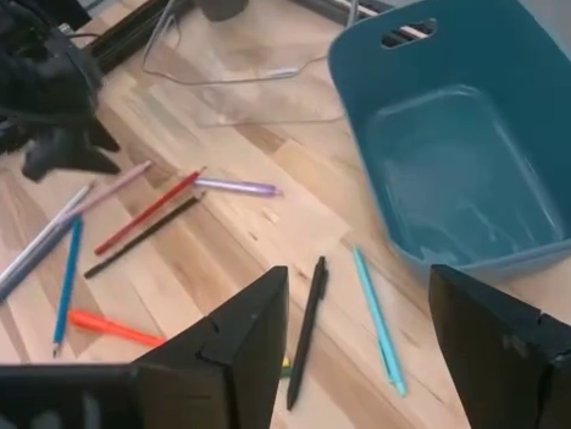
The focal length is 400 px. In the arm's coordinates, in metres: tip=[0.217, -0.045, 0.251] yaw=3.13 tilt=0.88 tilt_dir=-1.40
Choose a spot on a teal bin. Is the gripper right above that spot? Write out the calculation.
Teal bin: at (491, 135)
Spot straight below the gripper: (399, 379)
Gap right in the image ~ 0.121 m
Gap up in the image ~ 0.245 m
Image right, in the arm's axes = (cos(yaw), sin(yaw)) = (cos(3.13), sin(3.13)) = (-1.000, 0.012)
Image up, in the arm's axes = (-sin(yaw), cos(yaw)) = (-0.012, -1.000)
Move = gap right * image right + gap up * image up = 0.121 * (-1.000, 0.012) + 0.245 * (-0.012, -1.000) = (-0.124, -0.244) m
New position = tip + move = (0.217, -0.045) + (-0.124, -0.244) = (0.093, -0.289) m
Length of the move = sqrt((-0.124)**2 + (-0.244)**2) = 0.274 m
Lined up (within 0.02 m)? 0.274 >= 0.02, so no
